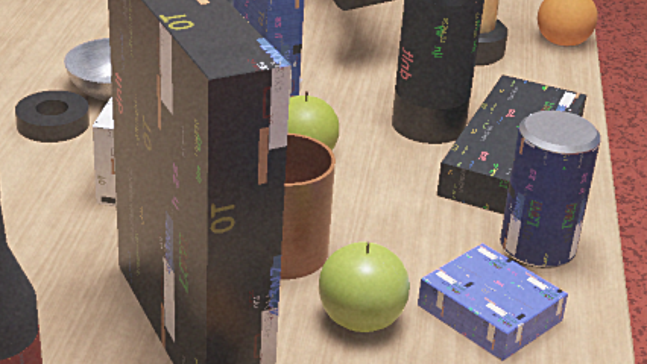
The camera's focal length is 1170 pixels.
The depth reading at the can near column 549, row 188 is 96.1 centimetres.
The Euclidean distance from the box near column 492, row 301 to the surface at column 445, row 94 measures 28.5 centimetres.
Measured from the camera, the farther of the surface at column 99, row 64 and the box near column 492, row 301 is the surface at column 99, row 64.
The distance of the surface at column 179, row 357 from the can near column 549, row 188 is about 33.0 centimetres.
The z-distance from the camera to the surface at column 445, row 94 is 114.2 centimetres.
